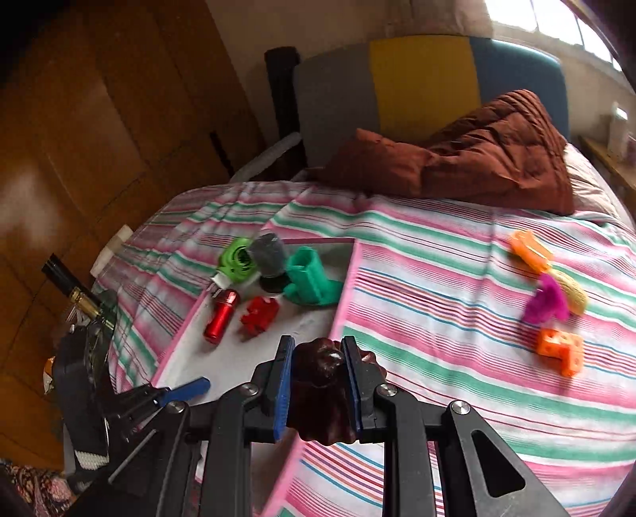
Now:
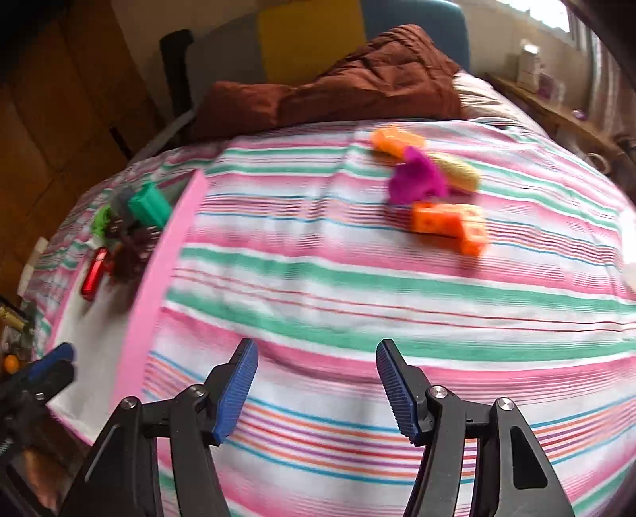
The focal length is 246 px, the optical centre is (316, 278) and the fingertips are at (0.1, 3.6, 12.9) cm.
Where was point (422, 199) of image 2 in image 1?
[547, 323]
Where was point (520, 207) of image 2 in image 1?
[606, 328]
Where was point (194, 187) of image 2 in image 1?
[355, 258]
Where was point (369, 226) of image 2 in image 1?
[507, 343]
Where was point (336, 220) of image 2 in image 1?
[486, 332]
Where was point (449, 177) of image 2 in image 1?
[568, 302]
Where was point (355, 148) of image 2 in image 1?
[496, 248]
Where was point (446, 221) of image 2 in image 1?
[560, 349]
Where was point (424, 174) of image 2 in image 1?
[555, 303]
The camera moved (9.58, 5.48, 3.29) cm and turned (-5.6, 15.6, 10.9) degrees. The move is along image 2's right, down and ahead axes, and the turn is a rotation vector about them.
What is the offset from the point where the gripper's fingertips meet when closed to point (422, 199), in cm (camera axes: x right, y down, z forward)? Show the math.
In image 1: (547, 323)
Lens distortion: too large to triangulate
Estimated depth: about 19.8 cm
Right of the camera: about 9.6 cm
Down from the camera: about -7.1 cm
Offset = (right, down, depth) - fingertips = (9.6, -7.1, 19.8) - (0.1, 3.6, 12.9) = (9.5, -10.7, 6.9) cm
Between the fingers? no
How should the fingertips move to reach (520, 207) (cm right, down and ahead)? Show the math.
In image 1: (606, 328)
Lens distortion: too large to triangulate
Estimated depth: about 18.2 cm
Right of the camera: about 21.4 cm
Down from the camera: about -7.4 cm
Offset = (right, down, depth) - fingertips = (21.4, -7.4, 18.2) - (0.1, 3.6, 12.9) = (21.3, -11.0, 5.3) cm
Between the fingers? no
